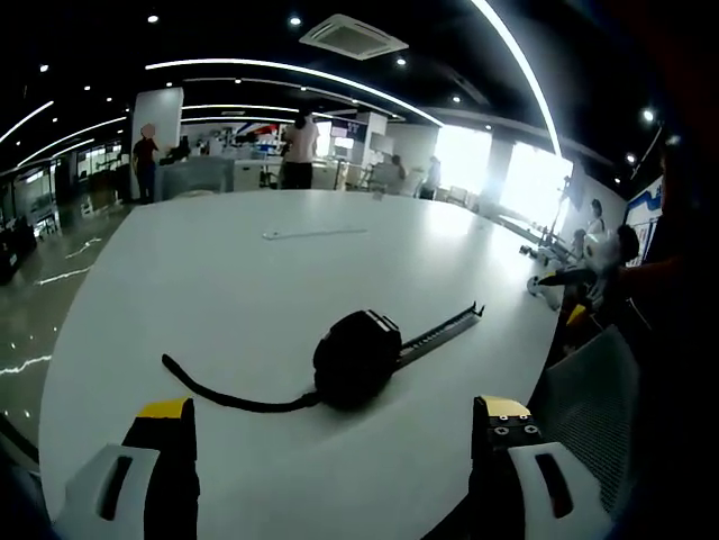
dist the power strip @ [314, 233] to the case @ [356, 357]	0.46 m
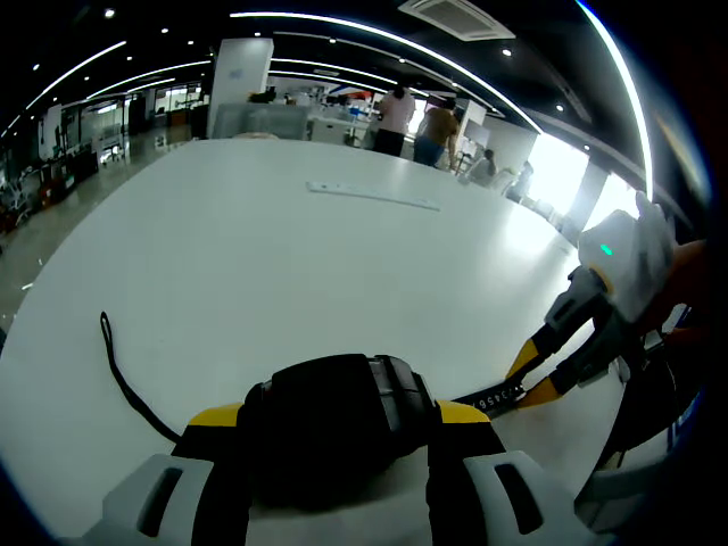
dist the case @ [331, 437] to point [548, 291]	0.52 m
